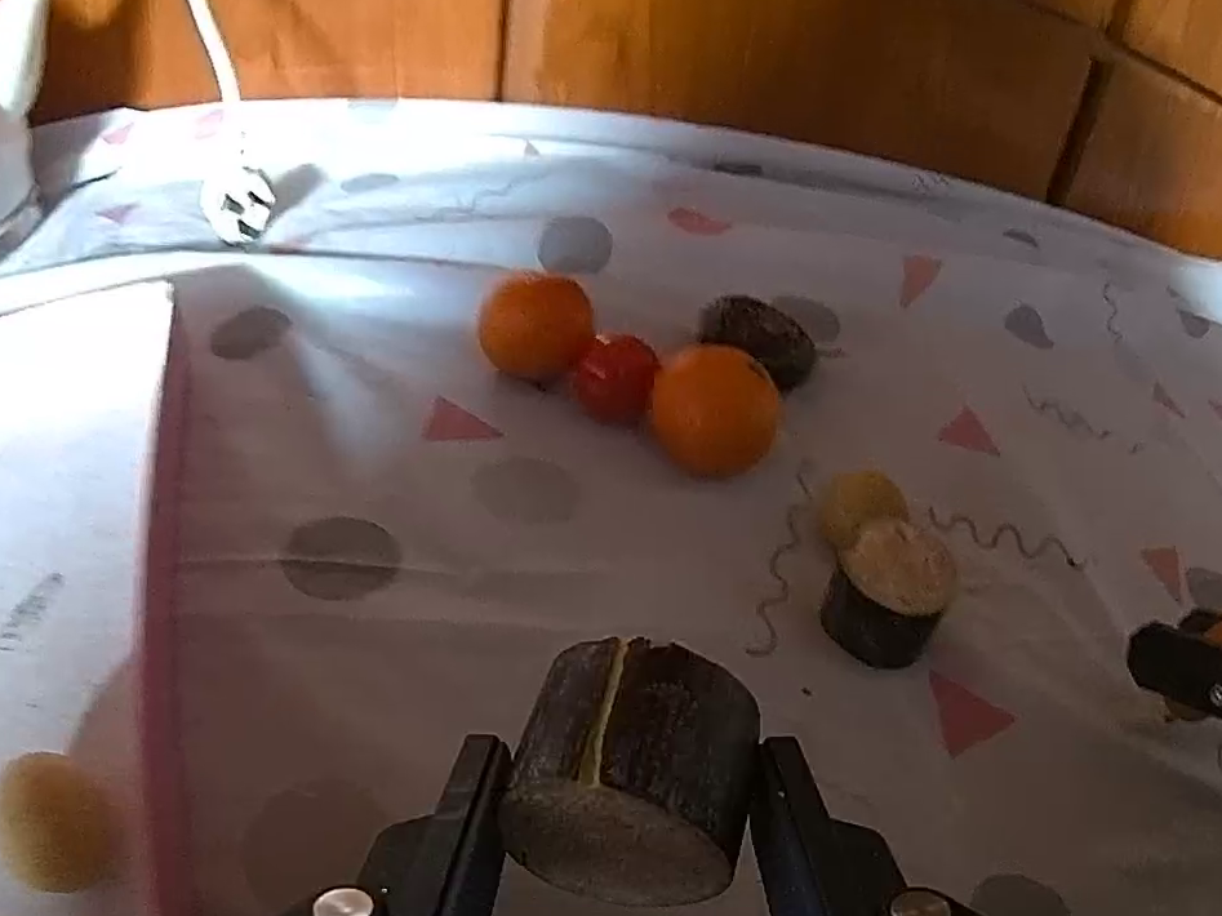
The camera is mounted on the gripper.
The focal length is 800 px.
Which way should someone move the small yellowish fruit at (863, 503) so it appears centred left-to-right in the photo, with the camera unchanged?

left

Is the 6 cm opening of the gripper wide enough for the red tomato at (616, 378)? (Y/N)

Y

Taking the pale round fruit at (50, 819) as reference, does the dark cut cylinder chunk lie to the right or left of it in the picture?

right

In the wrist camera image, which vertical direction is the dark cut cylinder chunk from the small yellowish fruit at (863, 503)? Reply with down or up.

down

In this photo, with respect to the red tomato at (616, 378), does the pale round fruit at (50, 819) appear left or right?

left

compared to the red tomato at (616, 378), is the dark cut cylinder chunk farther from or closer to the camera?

closer

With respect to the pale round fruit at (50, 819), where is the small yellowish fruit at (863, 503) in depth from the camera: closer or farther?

farther

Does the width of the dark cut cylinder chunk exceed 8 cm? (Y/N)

N

